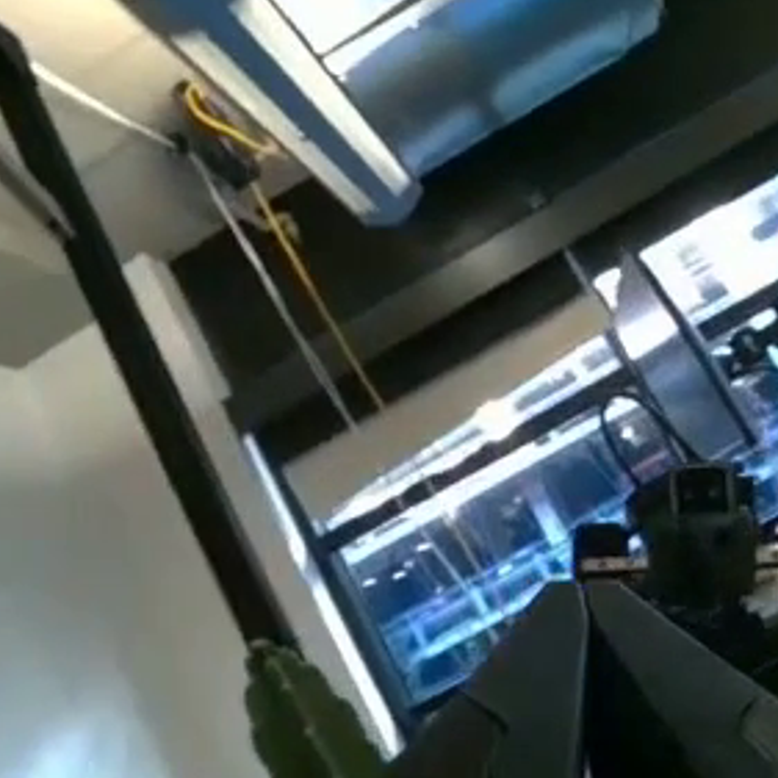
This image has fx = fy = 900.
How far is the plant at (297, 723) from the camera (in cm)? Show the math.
Physical span ≈ 5.9 cm
Edge pixels: (256, 747), (341, 699)
Apparent span = √((341 − 256)² + (747 − 699)²) = 98 px
Depth = focal length × physical span ÷ apparent span = 900 × 5.9 ÷ 98 = 54.2 cm
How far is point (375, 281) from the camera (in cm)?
331.1
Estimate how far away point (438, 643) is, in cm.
361.7
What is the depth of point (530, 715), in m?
0.070
